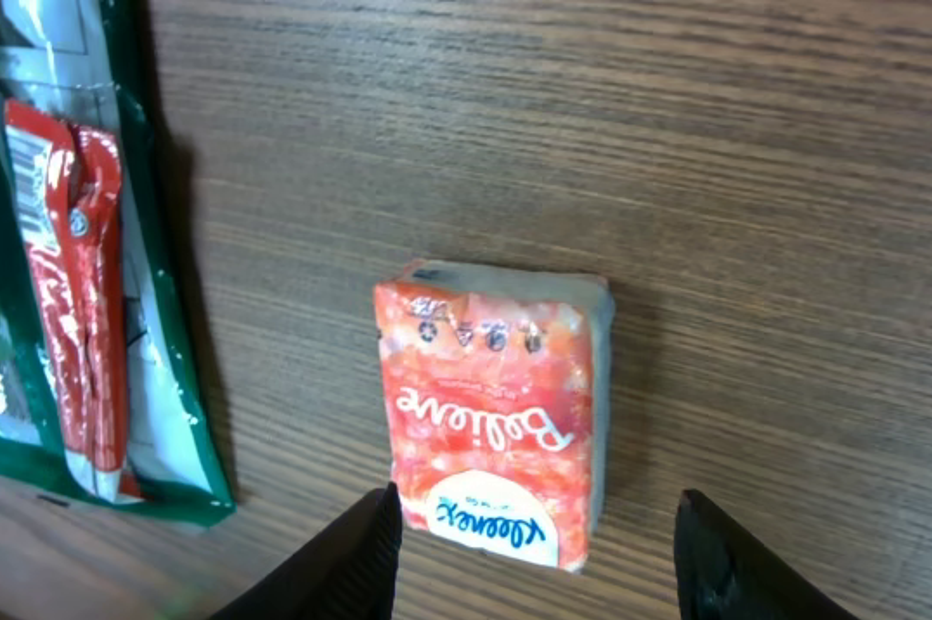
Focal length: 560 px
The green plastic packet near column 63, row 42 lies to the gripper's left.
The Euclidean distance from the gripper fingertips to the red packet near column 494, row 331 is 4.2 centimeters.
In the gripper's forward direction, the gap from the tips to the green plastic packet near column 63, row 42 measures 9.5 centimeters.
